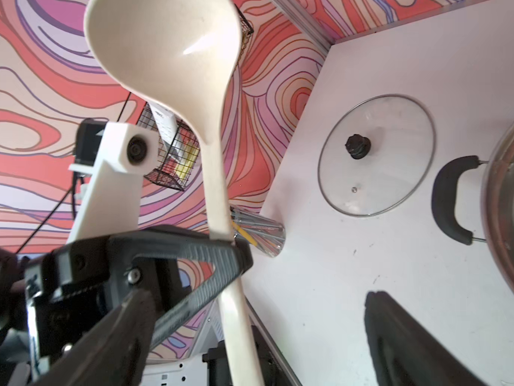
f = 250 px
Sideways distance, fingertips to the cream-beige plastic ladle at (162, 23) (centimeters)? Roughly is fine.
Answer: left 6
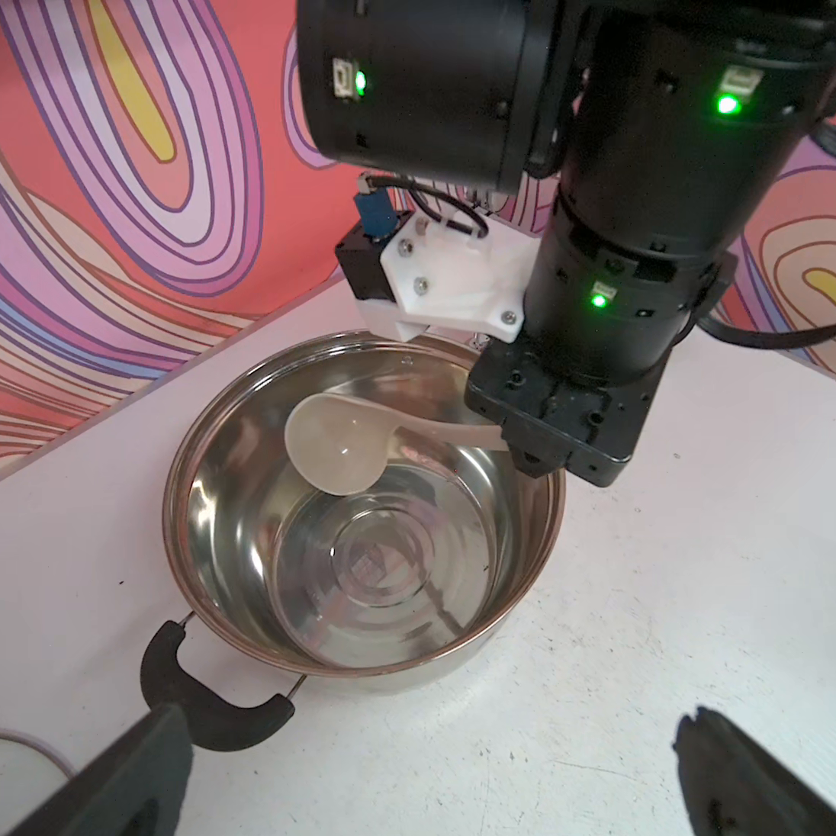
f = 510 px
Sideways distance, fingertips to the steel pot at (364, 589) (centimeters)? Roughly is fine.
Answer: left 6
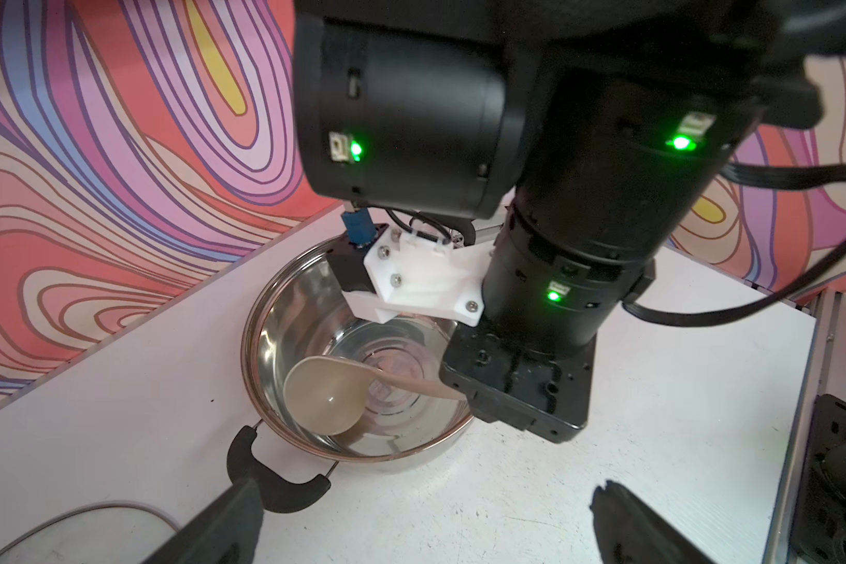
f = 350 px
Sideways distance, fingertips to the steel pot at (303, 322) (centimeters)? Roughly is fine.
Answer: left 14
